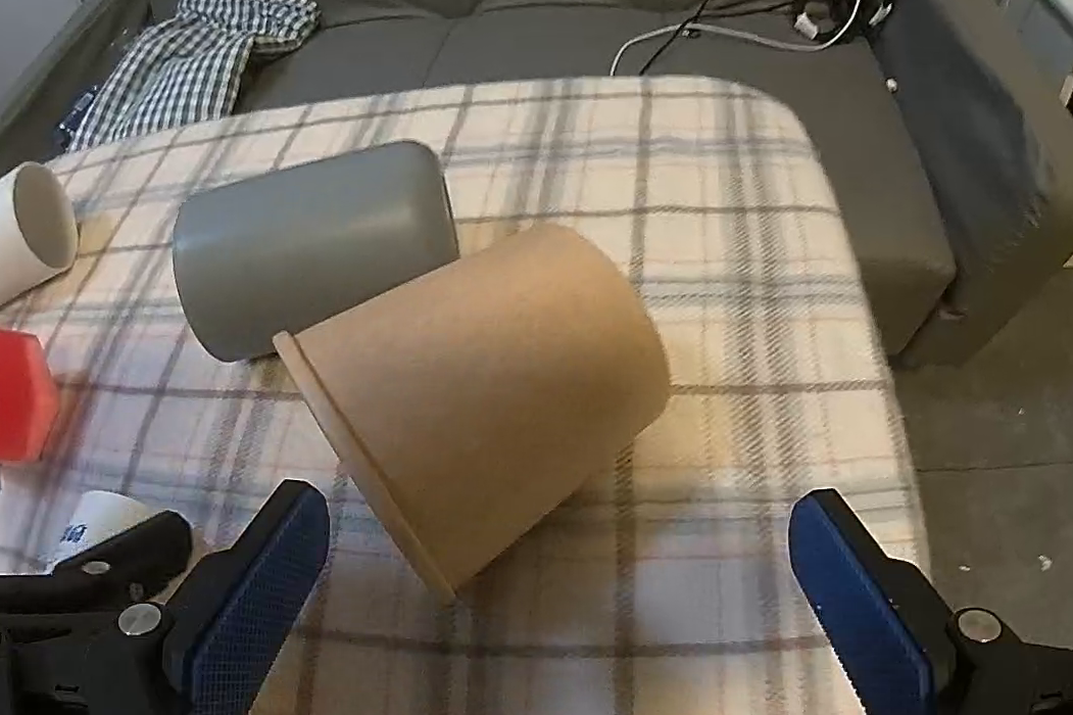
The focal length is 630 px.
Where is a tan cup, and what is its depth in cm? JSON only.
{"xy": [479, 388], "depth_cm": 14.4}
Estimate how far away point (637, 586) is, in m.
0.180
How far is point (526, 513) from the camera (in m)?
0.154
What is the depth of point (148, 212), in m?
0.313
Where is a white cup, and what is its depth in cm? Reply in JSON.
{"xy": [26, 232], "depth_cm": 25.1}
